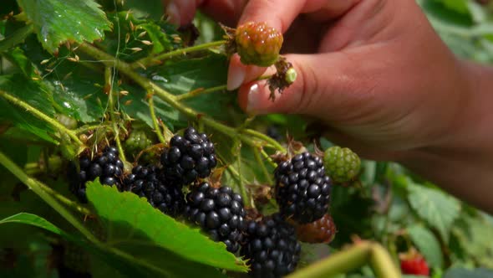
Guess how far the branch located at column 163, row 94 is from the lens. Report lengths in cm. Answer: Around 38.6 centimetres.
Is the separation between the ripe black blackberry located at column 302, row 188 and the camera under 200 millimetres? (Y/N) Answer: N.
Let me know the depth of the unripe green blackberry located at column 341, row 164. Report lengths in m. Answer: Close to 0.392 metres.
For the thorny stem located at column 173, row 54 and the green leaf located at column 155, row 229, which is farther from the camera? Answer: The thorny stem.
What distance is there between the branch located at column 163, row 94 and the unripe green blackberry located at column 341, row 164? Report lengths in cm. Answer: The distance is about 7.7 centimetres.
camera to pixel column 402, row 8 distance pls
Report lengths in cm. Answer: Maybe 48.3 centimetres.
